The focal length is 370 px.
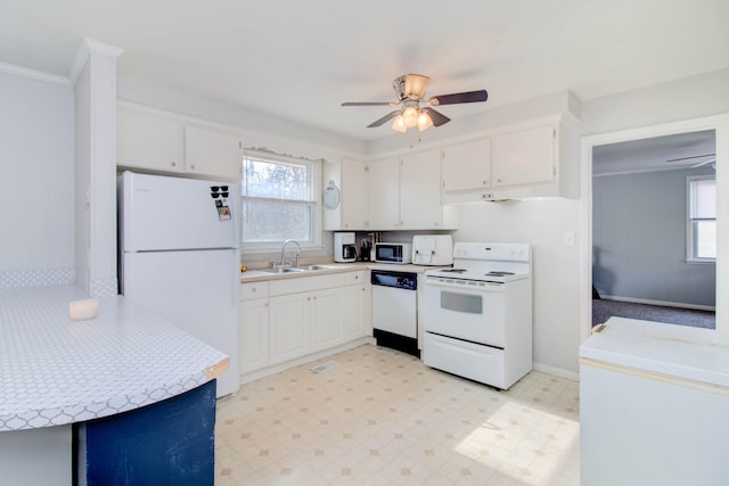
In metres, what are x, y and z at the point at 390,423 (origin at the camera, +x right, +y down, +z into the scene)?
(0.16, 1.16, 2.36)

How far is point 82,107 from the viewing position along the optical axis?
93.9 inches

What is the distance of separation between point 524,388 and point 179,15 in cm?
334

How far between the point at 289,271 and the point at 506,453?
236cm

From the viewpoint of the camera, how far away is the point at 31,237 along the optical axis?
249cm

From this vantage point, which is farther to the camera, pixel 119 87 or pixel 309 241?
pixel 309 241

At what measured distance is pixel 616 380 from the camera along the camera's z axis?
130 centimetres

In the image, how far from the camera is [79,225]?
2.54m

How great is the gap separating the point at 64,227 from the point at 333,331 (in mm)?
2282

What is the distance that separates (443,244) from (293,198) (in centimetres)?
166

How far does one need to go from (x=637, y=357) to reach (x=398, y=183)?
3.06 m

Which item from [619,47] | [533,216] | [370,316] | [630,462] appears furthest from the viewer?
[370,316]

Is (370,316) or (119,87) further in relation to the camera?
(370,316)

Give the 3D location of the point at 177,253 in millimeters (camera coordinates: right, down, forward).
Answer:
(-1237, 68, 2445)

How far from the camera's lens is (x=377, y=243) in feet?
14.5

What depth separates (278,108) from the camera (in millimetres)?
3295

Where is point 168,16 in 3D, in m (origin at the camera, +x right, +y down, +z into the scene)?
(-1.01, -1.17, 1.91)

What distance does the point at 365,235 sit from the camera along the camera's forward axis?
4.55m

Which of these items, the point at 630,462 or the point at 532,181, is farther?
the point at 532,181

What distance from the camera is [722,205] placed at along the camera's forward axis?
2.48m

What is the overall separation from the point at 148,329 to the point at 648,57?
3.13m

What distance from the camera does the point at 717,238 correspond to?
8.38 ft

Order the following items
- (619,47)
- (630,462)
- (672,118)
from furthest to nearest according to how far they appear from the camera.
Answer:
(672,118) > (619,47) > (630,462)
